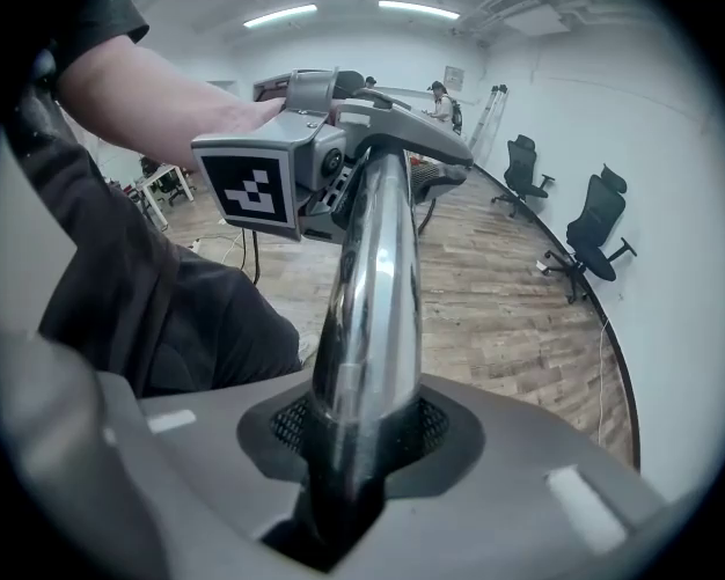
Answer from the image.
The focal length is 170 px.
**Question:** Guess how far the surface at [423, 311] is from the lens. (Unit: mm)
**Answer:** 1015mm

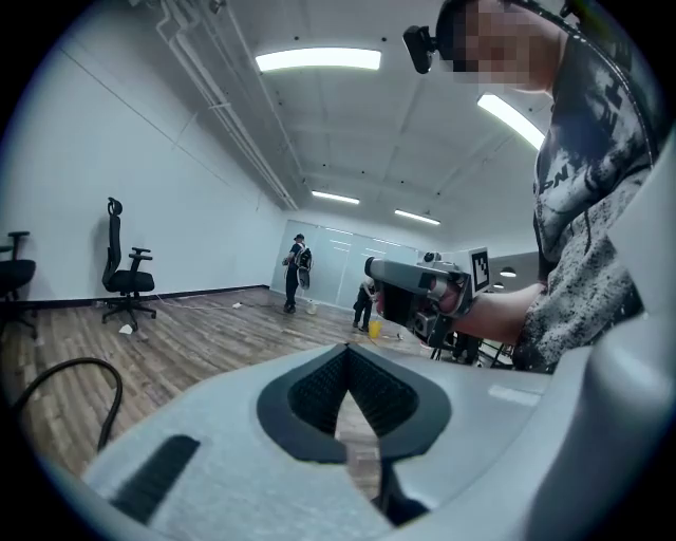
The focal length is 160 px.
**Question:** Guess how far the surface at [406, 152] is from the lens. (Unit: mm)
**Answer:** 2766mm

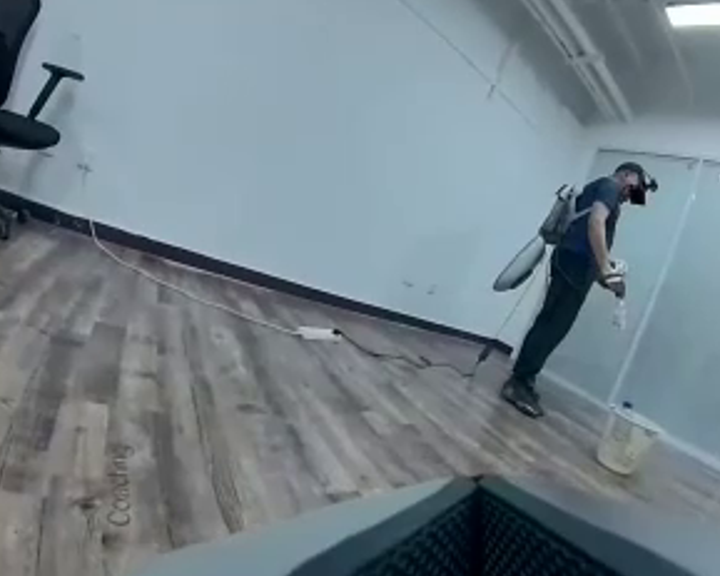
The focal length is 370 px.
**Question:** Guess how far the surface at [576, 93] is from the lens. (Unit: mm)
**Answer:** 3186mm

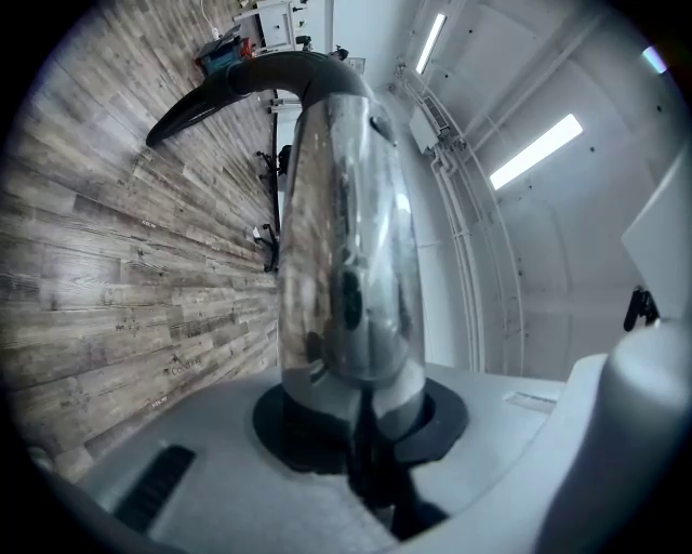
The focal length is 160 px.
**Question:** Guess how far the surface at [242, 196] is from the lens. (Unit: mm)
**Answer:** 1489mm

